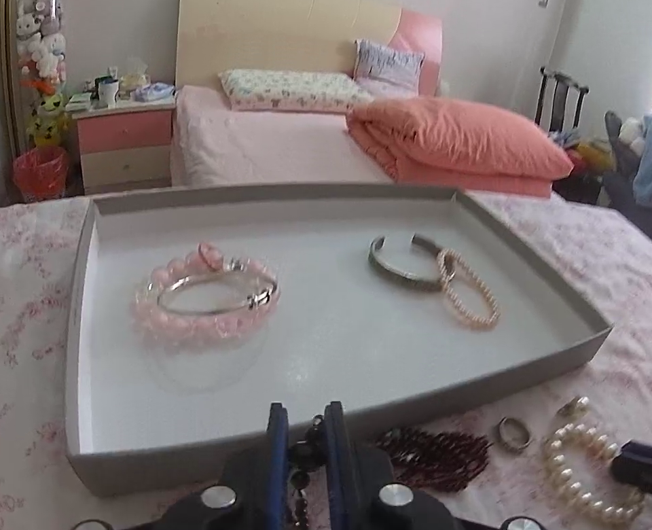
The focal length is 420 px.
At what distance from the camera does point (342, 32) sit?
2009 millimetres

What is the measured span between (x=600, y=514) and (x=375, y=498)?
0.615 ft

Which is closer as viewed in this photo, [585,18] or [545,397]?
[545,397]

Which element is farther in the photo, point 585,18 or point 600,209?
point 585,18

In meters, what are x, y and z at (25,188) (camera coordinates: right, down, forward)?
(-1.299, -0.378, 1.463)

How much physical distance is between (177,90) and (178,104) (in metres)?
0.237

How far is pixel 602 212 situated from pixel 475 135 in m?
0.699

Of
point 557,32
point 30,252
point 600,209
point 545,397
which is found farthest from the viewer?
point 557,32

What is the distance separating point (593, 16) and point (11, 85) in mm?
3619

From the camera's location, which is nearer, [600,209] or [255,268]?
[255,268]

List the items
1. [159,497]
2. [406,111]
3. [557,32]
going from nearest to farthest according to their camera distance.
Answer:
[159,497]
[406,111]
[557,32]

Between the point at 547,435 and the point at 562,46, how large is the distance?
3369 mm

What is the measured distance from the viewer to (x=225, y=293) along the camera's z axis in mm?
253

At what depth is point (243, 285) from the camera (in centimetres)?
26.3

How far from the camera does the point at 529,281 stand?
316 mm

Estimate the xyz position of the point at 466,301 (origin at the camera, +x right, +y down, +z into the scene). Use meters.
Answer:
(0.103, 0.025, 0.293)

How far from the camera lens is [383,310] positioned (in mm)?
268

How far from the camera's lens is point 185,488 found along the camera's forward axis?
0.149m

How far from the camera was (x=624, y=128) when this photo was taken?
170.2 centimetres

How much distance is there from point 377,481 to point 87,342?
0.178m

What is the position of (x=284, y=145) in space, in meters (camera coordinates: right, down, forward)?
(-0.135, -0.407, 1.378)

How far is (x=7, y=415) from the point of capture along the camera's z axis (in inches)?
6.00

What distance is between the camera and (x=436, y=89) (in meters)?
2.370
